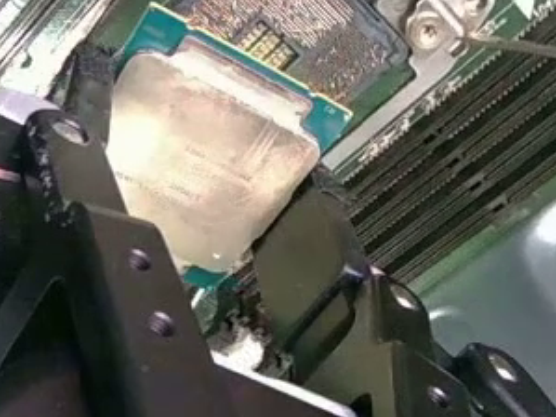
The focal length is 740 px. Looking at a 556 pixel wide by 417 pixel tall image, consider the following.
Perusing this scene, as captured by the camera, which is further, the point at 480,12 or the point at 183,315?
the point at 480,12

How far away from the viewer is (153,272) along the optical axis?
0.085m

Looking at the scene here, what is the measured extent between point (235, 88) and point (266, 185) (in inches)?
0.84

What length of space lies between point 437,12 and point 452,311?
0.286ft

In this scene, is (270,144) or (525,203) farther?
(525,203)

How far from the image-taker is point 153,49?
0.431ft

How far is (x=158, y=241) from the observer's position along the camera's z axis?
0.091m

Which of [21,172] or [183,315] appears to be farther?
[21,172]

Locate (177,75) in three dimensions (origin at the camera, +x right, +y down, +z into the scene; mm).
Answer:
(-18, -24, 132)

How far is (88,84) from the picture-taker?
0.418 feet

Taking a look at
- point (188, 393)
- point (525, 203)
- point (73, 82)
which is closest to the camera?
point (188, 393)

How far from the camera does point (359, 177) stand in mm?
206

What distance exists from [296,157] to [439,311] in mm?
99

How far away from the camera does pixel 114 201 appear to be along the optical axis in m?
0.099

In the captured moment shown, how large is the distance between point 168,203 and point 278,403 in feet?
0.217

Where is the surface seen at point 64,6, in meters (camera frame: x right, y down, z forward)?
(-0.051, -0.048, 0.169)

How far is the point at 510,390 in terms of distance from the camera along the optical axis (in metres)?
0.116

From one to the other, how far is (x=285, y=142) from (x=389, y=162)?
0.221ft

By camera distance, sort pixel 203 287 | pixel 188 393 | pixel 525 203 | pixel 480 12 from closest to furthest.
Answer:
pixel 188 393 → pixel 203 287 → pixel 480 12 → pixel 525 203

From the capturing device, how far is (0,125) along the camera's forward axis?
4.30 inches

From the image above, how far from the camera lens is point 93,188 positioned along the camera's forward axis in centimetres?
9.9

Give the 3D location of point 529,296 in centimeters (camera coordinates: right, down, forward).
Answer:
(6.5, 2.3, 20.8)
